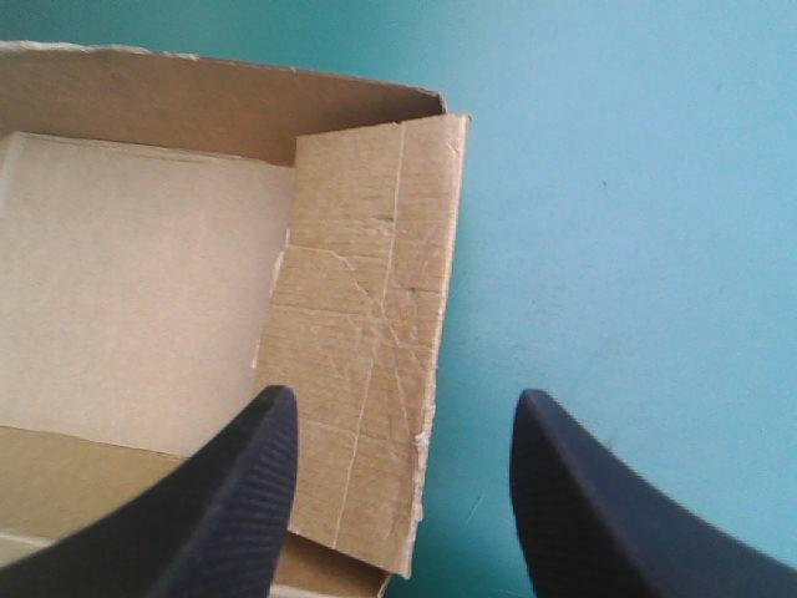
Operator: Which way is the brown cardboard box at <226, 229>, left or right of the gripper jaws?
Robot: left
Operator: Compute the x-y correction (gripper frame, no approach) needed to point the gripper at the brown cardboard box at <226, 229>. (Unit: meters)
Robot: left 0.101 m, then down 0.031 m
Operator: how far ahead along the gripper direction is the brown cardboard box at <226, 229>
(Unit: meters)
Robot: ~0.239 m
